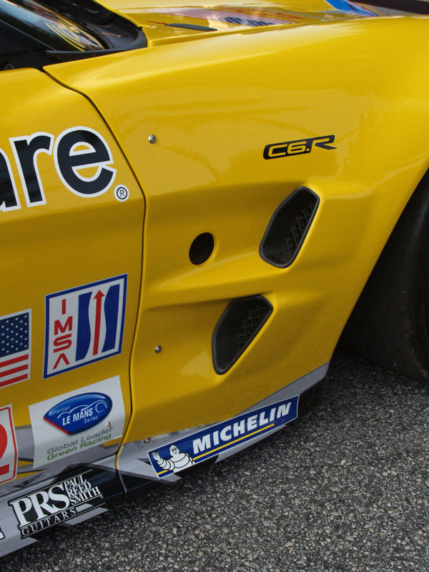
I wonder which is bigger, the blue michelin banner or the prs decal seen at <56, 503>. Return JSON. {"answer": "blue michelin banner"}
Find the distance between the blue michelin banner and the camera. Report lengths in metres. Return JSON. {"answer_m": 2.35}
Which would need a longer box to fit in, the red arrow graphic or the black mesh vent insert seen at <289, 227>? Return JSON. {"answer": "black mesh vent insert"}
